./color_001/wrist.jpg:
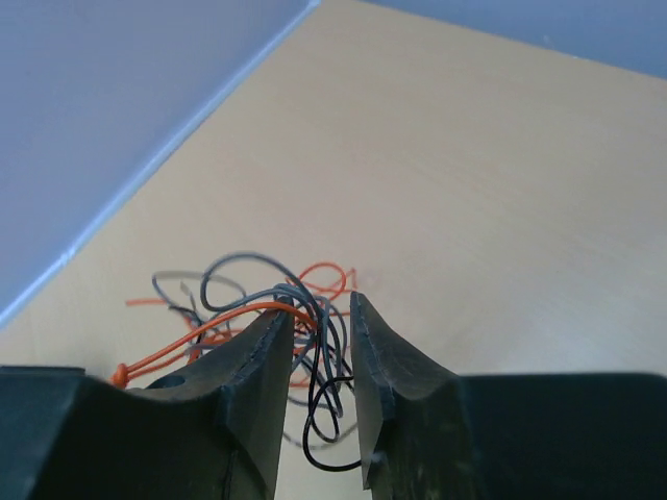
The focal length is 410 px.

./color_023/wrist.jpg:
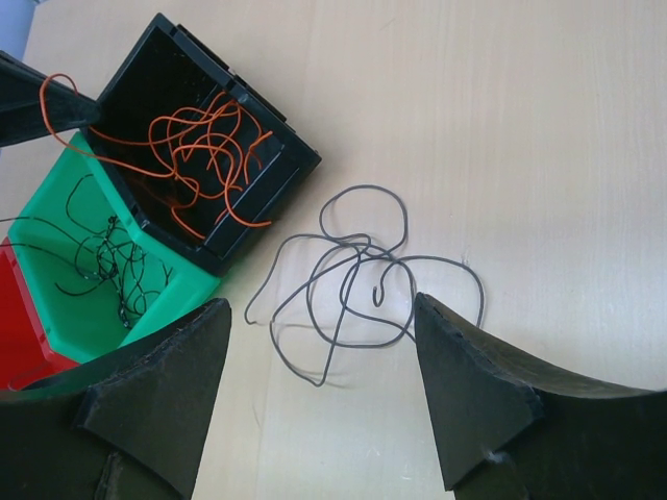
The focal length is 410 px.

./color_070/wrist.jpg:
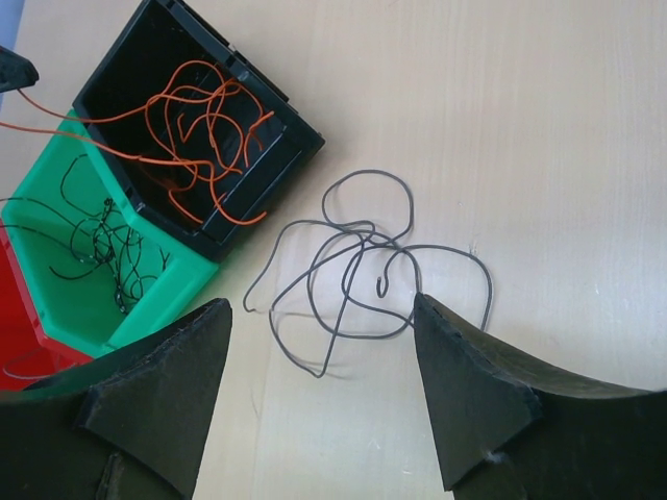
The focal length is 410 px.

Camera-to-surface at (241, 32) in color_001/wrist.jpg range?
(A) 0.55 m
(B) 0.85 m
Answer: A
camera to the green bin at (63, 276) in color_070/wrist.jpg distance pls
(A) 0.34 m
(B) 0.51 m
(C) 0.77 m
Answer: A
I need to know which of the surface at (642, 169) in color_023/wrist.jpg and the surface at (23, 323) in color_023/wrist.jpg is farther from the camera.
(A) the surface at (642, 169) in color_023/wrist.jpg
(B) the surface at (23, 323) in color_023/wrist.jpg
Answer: B
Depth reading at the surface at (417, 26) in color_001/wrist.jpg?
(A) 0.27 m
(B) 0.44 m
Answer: B
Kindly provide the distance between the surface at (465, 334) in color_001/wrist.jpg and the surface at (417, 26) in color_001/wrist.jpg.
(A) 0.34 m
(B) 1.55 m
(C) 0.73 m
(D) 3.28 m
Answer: A
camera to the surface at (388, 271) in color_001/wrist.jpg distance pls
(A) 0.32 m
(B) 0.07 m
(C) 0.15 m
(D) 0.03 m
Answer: A
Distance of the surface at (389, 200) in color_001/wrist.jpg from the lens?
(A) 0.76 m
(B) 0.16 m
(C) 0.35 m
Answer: C
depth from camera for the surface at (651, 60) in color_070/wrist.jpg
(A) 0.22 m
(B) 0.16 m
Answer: A
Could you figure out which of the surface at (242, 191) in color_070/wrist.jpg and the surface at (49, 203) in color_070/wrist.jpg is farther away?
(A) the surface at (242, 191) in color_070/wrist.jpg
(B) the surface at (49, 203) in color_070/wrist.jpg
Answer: B
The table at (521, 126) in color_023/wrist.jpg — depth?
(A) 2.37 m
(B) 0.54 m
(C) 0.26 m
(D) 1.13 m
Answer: C
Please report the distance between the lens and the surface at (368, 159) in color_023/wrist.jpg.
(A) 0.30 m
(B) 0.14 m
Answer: A
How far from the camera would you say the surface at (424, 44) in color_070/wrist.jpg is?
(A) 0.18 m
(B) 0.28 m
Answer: B
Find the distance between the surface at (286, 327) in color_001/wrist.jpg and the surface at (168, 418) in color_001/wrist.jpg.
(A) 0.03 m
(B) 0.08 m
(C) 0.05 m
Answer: B
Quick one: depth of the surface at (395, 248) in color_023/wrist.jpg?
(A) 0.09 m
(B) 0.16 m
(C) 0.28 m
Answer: C
